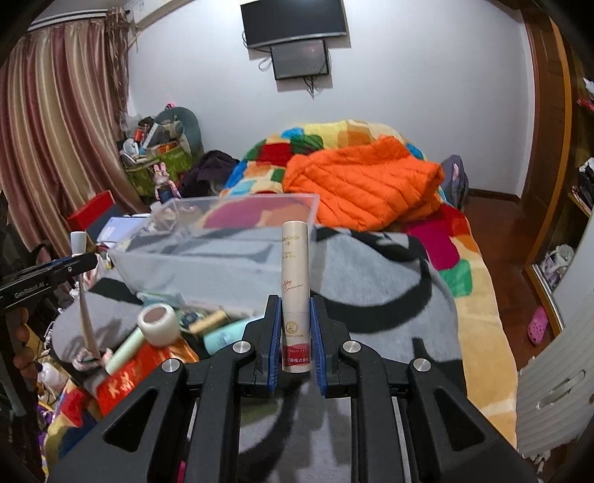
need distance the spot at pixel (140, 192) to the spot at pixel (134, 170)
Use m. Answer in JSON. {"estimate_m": 0.22}
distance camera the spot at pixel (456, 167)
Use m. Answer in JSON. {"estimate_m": 1.28}
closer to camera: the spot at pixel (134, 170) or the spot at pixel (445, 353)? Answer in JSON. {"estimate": "spot at pixel (445, 353)"}
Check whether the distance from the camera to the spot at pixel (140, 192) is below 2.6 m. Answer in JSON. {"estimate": true}
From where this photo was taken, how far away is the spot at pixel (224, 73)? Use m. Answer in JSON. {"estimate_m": 1.41}
